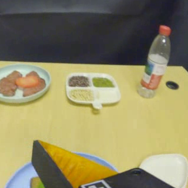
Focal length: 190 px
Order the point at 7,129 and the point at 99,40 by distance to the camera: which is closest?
point at 7,129
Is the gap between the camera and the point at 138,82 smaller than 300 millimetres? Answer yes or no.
no
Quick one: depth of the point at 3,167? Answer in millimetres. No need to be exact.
318
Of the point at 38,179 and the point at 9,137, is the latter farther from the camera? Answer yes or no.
yes
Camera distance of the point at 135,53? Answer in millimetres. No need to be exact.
909
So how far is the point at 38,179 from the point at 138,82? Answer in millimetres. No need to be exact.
506
